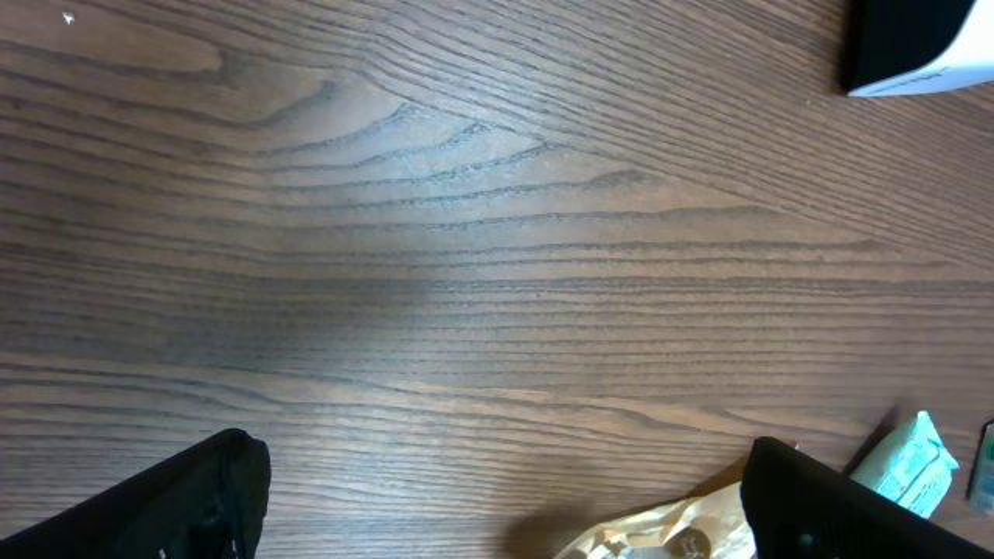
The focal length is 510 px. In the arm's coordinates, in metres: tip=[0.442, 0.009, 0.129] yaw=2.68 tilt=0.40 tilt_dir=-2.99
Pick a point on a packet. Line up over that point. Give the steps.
Packet: pixel (906, 468)
Going straight down, the gripper lands at: (392, 289)
Error right in the image ≈ 0.340 m
Error up in the image ≈ -0.146 m
Image right, in the arm's axes = (cos(yaw), sin(yaw)) = (cos(2.68), sin(2.68)) = (-0.895, 0.445)
Image up, in the arm's axes = (-sin(yaw), cos(yaw)) = (-0.445, -0.895)
Move = error right × image right + error up × image up = 0.340 × (-0.895, 0.445) + (-0.146) × (-0.445, -0.895) = (-0.239, 0.282) m
New position = tip + move = (0.442, 0.009) + (-0.239, 0.282) = (0.203, 0.291) m
Distance to move = √((-0.239)² + 0.282²) = 0.370 m
Lined up before the move (within 0.02 m)? 0.370 ≥ 0.02, so no
